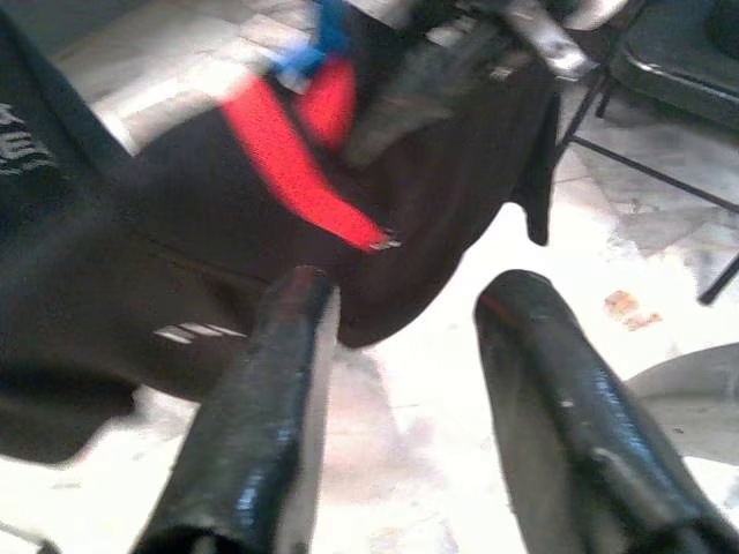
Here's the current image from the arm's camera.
Between the spot at (583, 231) and the spot at (348, 91), the lens is nearest to the spot at (348, 91).
Compared with the spot at (349, 111), the spot at (713, 85) is farther from the lens by 56.5cm.
The distance separating the spot at (348, 91) and the spot at (458, 479) is roughly 73.8cm.
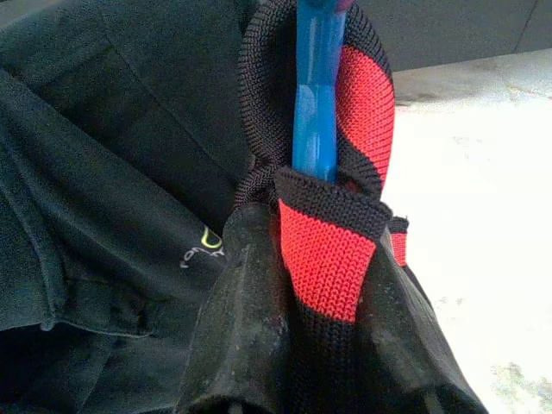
Between the spot at (505, 392) and the spot at (277, 94), the lens is nearest to the spot at (277, 94).
Compared with the spot at (362, 141), the spot at (492, 159) is farther from the lens by 74.4cm.
The distance separating the spot at (469, 258) and the spot at (277, 94) is roughly 77.3cm.
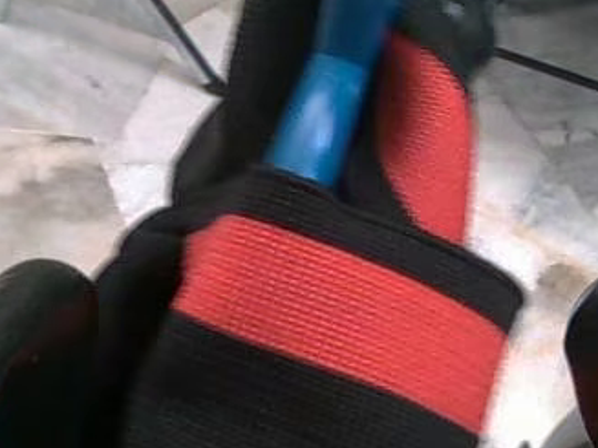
The distance separating the spot at (573, 361) and the spot at (315, 406) is roughly 4.0cm.
